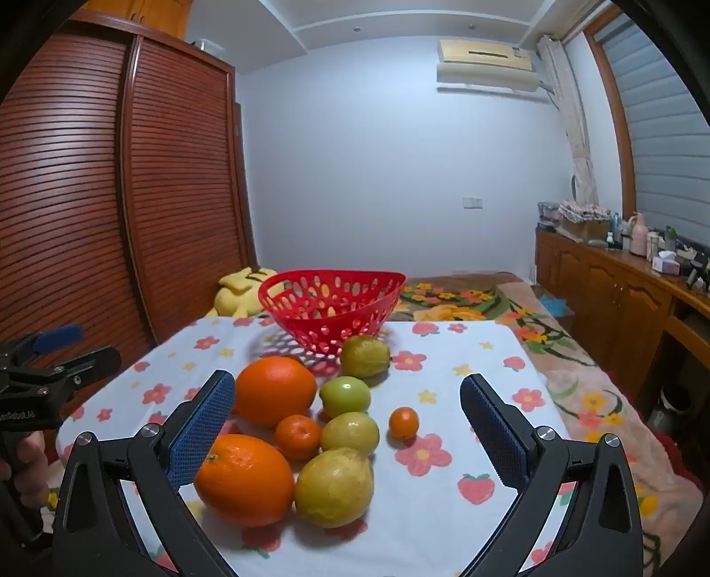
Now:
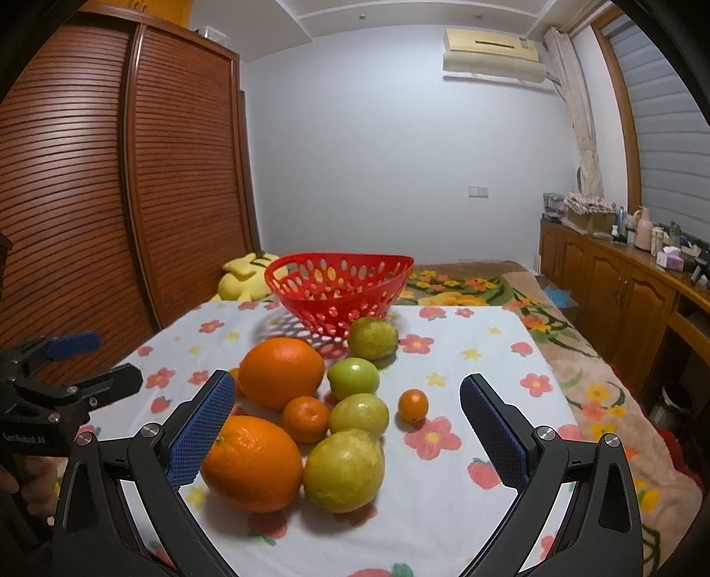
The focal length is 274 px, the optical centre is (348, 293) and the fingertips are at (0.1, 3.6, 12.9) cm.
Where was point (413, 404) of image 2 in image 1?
[404, 422]
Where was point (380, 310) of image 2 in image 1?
[372, 328]
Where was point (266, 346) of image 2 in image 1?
[259, 365]
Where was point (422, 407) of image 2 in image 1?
[412, 424]
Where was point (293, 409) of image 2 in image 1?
[285, 427]
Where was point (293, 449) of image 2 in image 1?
[285, 467]
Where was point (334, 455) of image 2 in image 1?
[323, 473]
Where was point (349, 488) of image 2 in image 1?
[338, 504]
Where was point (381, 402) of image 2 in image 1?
[372, 420]
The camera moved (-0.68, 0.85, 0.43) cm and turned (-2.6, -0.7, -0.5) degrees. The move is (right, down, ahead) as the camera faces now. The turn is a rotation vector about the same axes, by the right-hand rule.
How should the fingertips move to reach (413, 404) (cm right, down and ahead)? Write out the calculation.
In image 1: (404, 422)
Lens distortion: small
Corrected for the turn = (404, 422) rotated by (2.6, 0.7, 0.5) degrees = (405, 408)
Parallax in x = 405 − 413 = -8 px, too small to triangulate
Depth by eye ≈ 24.5 cm
Right of the camera ≈ 6.3 cm
Down from the camera ≈ 10.7 cm
Offset = (right, down, depth) − fingertips = (6.3, 10.7, 24.5) − (0.1, 3.6, 12.9) = (6.2, 7.1, 11.6) cm
Between the fingers? no
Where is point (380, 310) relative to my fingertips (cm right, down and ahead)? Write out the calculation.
In image 1: (372, 328)
Lens distortion: small
Corrected for the turn = (372, 328) rotated by (2.6, 0.7, 0.5) degrees = (375, 316)
Parallax in y = 316 − 310 = 6 px, too small to triangulate
Depth by eye ≈ 38.8 cm
Right of the camera = (x − centre x) × depth / focal length = (380 − 348) × 38.8 / 274 = 4.5 cm
Down from the camera = (y − centre y) × depth / focal length = (310 − 293) × 38.8 / 274 = 2.4 cm
Offset = (right, down, depth) − fingertips = (4.5, 2.4, 38.8) − (0.1, 3.6, 12.9) = (4.4, -1.2, 25.9) cm
Between the fingers? no
